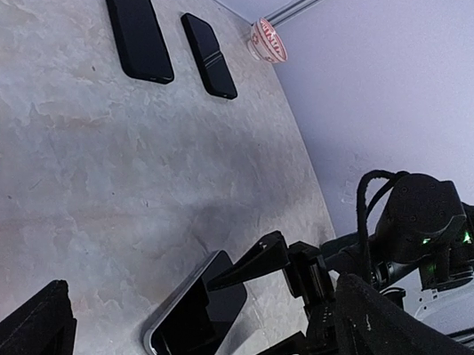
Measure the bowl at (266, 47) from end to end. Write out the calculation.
True span ≈ 9.6 cm
Edge pixels: (253, 24), (275, 62)
Span in the image = √((275 − 253)² + (62 − 24)²) = 44 px
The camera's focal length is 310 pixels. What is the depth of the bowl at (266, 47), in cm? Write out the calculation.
Distance from the camera = focal length × true span / span in the image = 310 × 9.6 / 44 = 67.6 cm
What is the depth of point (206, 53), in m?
0.469
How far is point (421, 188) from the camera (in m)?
0.219
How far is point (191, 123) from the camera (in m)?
0.386
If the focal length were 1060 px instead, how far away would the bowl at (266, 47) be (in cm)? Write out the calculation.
Distance from the camera = focal length × true span / span in the image = 1060 × 9.6 / 44 = 231.3 cm
